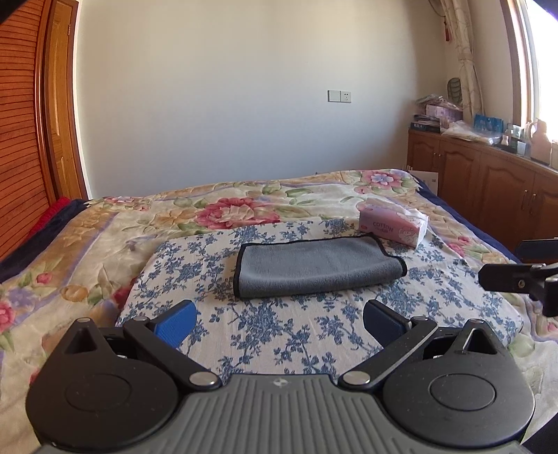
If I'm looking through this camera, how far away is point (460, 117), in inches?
52.7
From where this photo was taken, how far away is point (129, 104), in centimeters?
136.1
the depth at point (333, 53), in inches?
55.3
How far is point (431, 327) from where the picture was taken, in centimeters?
8.4
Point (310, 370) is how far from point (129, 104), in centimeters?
186.9
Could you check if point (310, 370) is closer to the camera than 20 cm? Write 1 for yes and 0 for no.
0
